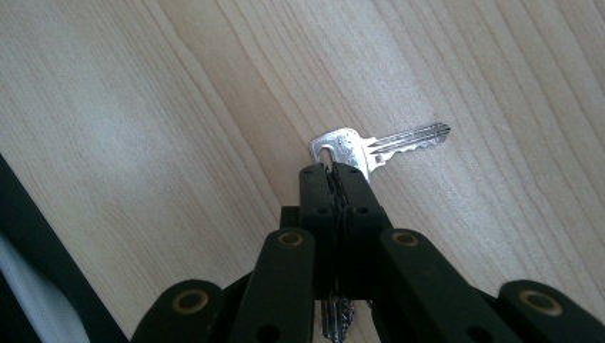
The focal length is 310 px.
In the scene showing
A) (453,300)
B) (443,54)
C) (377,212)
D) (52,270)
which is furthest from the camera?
(52,270)

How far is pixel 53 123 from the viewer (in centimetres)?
12.3

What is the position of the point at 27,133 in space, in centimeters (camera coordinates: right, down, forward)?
(-11.1, -1.5, 12.4)

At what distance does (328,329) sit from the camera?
0.10 m

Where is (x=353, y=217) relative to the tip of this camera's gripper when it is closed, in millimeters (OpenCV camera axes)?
(4, 5, -37)

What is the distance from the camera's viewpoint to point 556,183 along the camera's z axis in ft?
0.38

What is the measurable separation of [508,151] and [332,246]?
3.28 inches

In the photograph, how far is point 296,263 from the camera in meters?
0.06

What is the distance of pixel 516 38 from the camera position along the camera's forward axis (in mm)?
111

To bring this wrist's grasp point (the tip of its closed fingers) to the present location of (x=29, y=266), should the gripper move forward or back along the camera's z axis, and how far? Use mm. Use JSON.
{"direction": "forward", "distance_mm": 82}

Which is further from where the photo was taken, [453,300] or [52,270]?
[52,270]

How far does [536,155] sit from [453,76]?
0.142 ft

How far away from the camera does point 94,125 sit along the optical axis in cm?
12.3

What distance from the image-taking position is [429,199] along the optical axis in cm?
11.9

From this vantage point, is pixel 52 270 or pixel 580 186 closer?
pixel 580 186

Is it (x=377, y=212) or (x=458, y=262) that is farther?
(x=458, y=262)

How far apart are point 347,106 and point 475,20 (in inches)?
2.17

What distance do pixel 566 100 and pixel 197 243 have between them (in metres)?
0.15

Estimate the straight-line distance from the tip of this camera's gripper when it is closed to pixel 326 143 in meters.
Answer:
0.02

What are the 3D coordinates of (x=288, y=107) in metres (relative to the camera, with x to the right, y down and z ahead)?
(-0.005, -0.024, 0.118)

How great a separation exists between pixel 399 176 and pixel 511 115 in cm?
4.6

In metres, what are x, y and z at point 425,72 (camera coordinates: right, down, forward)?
(0.046, -0.036, 0.114)

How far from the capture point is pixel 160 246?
0.13 m

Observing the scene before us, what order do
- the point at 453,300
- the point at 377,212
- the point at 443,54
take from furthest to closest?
the point at 443,54, the point at 377,212, the point at 453,300

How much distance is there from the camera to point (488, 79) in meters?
0.11

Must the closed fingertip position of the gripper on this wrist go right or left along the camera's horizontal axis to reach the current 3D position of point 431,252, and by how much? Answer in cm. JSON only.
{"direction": "right", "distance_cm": 1.9}

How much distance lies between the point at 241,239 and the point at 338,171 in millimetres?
52
